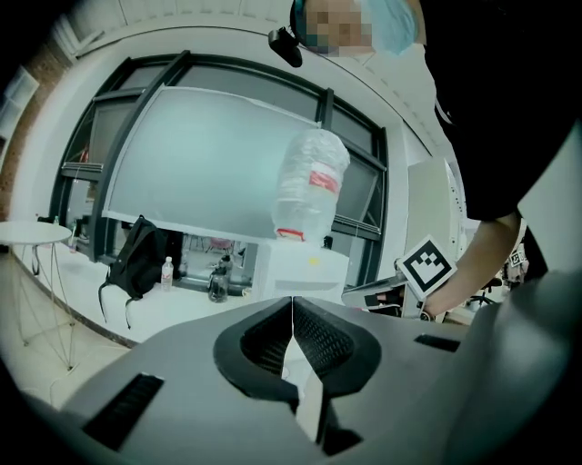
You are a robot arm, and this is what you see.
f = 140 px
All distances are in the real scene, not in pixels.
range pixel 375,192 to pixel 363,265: 92.1 cm
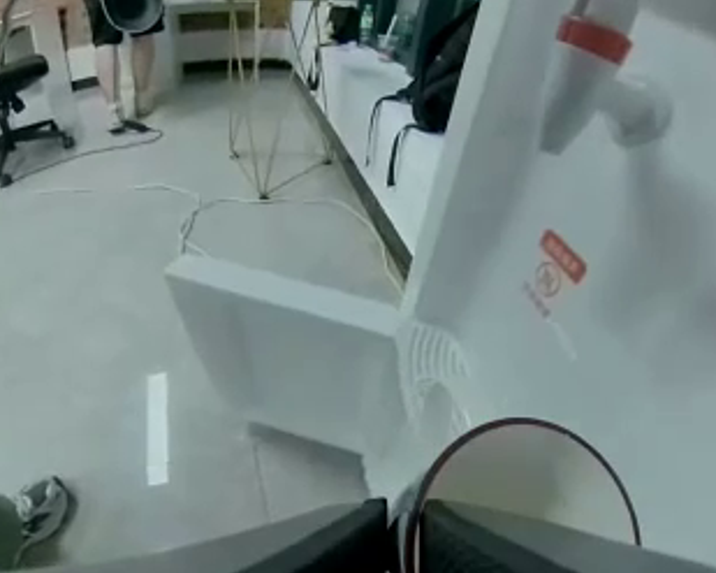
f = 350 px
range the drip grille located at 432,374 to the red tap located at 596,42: 24.1 cm
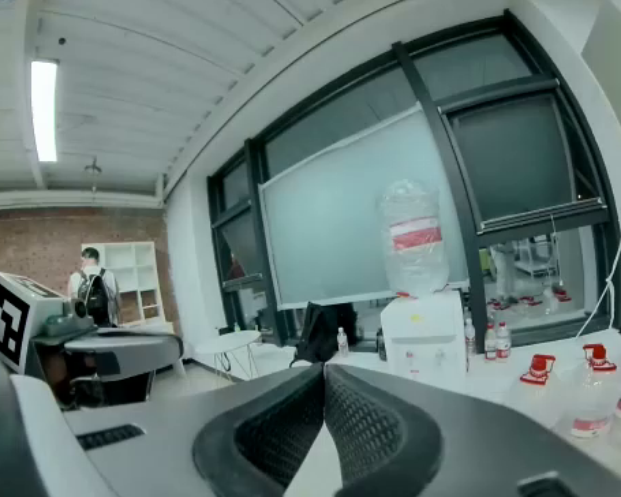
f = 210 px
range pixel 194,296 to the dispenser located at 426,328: 298.2 cm
